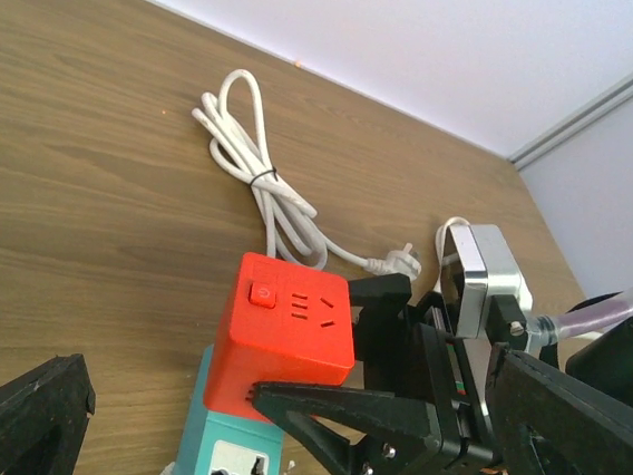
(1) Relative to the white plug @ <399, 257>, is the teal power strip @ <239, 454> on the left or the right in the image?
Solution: left
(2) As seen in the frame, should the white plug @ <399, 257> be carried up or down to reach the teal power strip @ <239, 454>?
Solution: down
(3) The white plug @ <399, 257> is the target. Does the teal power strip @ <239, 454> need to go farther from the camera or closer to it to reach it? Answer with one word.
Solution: farther
